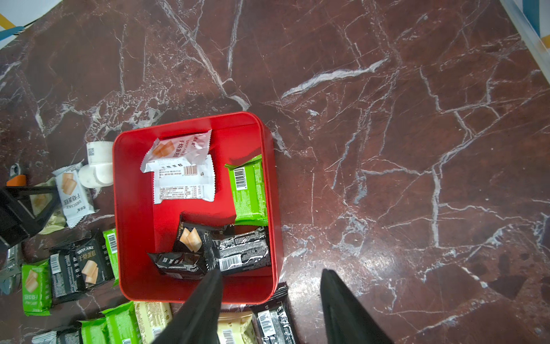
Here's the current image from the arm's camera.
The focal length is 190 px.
In an image editor, if I drag the gripper horizontally until it overlaps the white cookie packet located at (184, 182), which direction, right or left, do I drag?
=> Left.
Mirror this picture across its vertical midline: is the white cookie packet located at (184, 182) now right or left of centre?
=> Right.
